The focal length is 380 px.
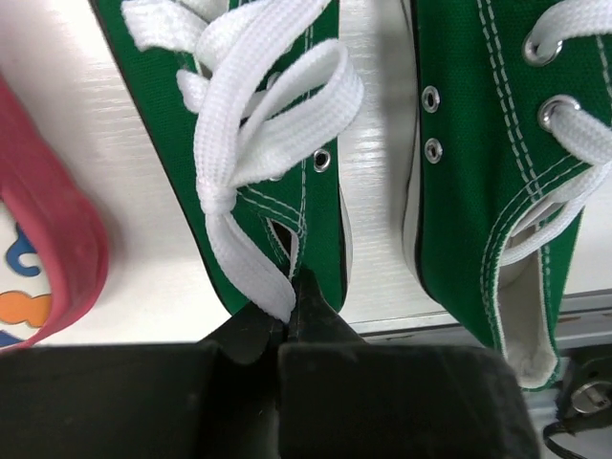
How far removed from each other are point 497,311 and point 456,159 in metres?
0.06

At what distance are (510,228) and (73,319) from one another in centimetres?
18.4

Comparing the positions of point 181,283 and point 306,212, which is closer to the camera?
point 306,212

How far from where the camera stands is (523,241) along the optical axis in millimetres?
127

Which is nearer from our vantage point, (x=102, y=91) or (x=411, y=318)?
(x=102, y=91)

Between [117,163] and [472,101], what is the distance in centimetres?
14.4

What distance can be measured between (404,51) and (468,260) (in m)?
0.09

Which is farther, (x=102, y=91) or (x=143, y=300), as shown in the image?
(x=143, y=300)

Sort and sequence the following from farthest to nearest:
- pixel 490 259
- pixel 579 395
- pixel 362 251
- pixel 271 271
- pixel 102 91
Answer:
pixel 579 395 > pixel 362 251 > pixel 102 91 > pixel 490 259 > pixel 271 271

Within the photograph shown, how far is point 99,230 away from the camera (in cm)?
16.6

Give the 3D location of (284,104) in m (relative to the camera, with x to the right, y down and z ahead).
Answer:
(-0.007, -0.035, 0.101)

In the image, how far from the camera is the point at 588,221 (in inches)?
7.73

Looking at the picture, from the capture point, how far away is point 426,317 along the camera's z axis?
0.733 feet

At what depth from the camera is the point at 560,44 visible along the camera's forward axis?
0.09 metres

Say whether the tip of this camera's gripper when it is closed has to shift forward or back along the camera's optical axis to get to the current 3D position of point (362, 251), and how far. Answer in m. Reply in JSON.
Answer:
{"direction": "forward", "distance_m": 0.045}

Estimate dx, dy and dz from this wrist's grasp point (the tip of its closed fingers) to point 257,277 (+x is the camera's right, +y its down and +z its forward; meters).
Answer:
(-0.008, -0.005, -0.048)

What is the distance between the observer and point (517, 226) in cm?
12.0

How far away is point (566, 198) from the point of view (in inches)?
4.20

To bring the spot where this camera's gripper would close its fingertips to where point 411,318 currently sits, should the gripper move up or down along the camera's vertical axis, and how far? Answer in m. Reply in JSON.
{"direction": "down", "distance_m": 0.034}

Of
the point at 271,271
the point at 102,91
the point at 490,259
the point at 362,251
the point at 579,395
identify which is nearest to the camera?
the point at 271,271

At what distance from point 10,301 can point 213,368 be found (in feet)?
0.50

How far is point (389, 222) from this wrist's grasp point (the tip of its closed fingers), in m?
0.07

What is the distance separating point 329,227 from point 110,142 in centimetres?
10.2

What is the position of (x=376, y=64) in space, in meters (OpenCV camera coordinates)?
(0.028, -0.070, 0.154)

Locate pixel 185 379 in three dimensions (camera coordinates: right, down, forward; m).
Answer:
(-0.011, 0.013, 0.033)

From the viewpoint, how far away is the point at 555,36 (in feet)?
0.28

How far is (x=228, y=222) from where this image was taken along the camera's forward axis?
9.9cm
